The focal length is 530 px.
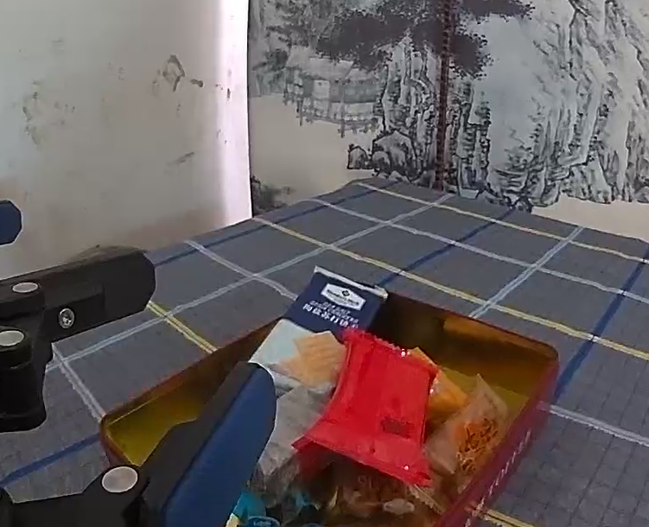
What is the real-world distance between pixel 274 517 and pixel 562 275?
413 mm

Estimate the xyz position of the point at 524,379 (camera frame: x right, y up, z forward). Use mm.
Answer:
(134, -82, 342)

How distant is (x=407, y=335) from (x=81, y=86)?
88.5 centimetres

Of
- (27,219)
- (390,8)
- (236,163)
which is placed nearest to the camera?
(390,8)

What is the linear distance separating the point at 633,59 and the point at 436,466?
67.6 cm

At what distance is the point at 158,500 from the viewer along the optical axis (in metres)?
0.07

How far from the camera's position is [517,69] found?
29.82 inches

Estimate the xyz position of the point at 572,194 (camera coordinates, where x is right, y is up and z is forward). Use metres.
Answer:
(0.390, 0.108, 0.771)

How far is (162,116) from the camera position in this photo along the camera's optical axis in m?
1.11

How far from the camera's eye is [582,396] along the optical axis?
34.4 cm

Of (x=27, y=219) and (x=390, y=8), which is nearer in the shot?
(x=390, y=8)

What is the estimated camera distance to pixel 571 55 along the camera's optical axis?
69.5cm

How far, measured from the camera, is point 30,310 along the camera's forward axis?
0.377 feet

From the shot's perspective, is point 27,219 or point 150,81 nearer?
point 27,219

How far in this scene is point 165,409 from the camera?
11.91 inches

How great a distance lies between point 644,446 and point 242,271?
0.41 metres

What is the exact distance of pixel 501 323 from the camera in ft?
1.46

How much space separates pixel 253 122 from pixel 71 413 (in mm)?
925

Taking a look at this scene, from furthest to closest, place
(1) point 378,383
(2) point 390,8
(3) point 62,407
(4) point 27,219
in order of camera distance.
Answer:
(4) point 27,219
(2) point 390,8
(3) point 62,407
(1) point 378,383

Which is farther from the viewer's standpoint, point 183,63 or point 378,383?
point 183,63

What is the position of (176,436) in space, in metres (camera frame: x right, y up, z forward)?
(-0.028, -0.031, 0.091)

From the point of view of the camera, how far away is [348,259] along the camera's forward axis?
57.8cm

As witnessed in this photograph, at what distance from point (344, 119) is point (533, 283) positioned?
59.9 cm
